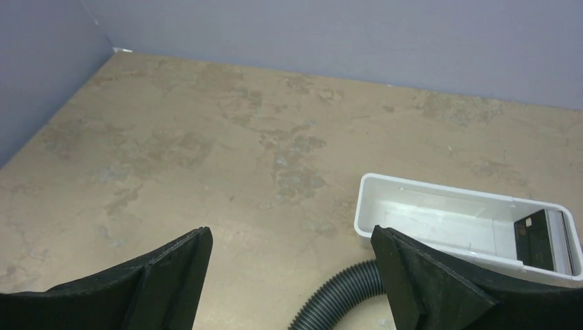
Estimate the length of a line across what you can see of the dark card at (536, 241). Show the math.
Real size: about 4.4 cm
Endpoints: (515, 245), (549, 239)
Size in pixels = sqrt((549 - 515)^2 + (245 - 239)^2) = 35 px
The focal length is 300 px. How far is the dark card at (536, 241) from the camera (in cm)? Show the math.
Distance from the camera = focal length * real size / size in pixels = 300 * 4.4 / 35 = 37.7 cm
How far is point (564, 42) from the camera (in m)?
0.463
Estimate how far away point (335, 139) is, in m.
0.555
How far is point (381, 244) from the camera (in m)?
0.141
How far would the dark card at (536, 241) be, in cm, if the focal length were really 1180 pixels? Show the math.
Distance from the camera = focal length * real size / size in pixels = 1180 * 4.4 / 35 = 148.3 cm
